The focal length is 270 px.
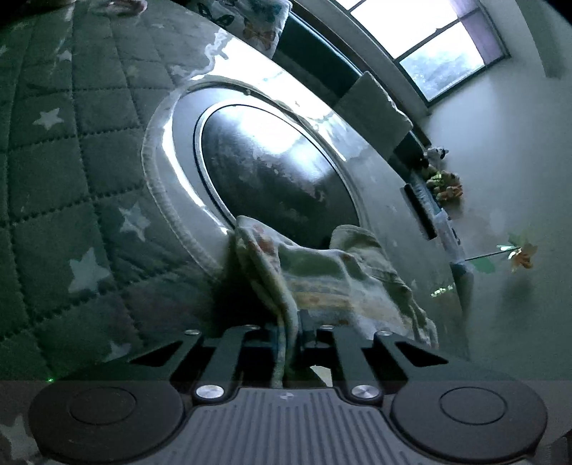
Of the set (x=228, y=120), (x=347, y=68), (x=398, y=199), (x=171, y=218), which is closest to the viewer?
(x=171, y=218)

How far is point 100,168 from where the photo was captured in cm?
13.3

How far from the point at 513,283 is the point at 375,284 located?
167.5 cm

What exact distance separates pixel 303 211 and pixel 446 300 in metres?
0.440

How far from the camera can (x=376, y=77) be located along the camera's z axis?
80.60 inches

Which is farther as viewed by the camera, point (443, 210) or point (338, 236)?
point (443, 210)

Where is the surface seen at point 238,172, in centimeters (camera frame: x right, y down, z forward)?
(-4.5, -7.0, 23.0)

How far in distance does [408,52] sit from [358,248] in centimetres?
284.4

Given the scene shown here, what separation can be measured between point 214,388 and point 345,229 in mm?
243

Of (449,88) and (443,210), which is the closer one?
(443,210)

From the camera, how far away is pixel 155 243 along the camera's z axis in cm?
14.3

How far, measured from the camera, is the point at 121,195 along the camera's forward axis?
0.451 ft

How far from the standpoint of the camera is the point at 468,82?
2.016 m

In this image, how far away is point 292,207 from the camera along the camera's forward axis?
26.1cm

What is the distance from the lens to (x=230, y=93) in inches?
11.02

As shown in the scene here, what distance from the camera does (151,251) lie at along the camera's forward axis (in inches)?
5.48

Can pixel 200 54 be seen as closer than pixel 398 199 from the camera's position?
Yes

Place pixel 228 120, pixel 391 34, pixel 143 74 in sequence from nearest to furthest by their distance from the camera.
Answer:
pixel 143 74 < pixel 228 120 < pixel 391 34

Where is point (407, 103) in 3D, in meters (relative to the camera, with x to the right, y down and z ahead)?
(1.274, -1.572, 2.336)

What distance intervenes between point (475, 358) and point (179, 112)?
1.824 meters

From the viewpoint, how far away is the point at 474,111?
1886 millimetres

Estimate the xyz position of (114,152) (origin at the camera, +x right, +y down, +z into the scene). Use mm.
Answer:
(-118, -67, 144)

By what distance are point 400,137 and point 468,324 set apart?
1.440 m
